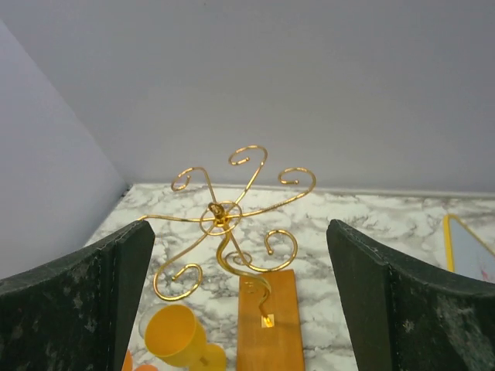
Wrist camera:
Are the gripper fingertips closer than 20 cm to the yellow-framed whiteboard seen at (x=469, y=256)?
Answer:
Nope
